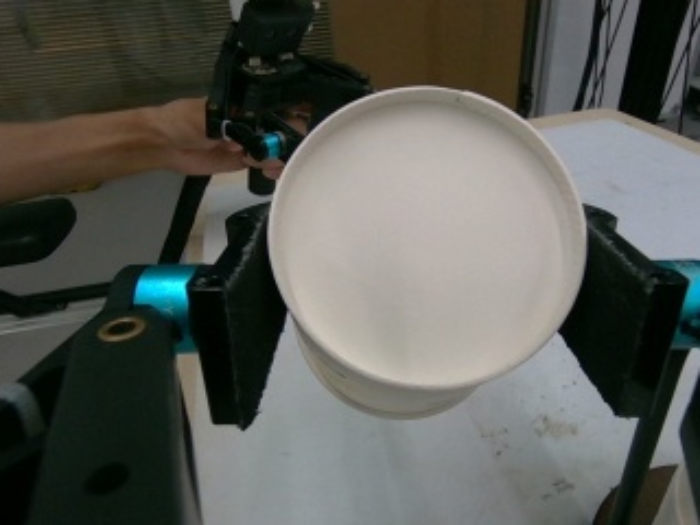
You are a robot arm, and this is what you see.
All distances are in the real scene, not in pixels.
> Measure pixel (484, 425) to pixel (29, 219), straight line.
389 mm
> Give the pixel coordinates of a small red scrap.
Can't see any small red scrap
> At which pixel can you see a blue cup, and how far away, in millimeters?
No blue cup in view
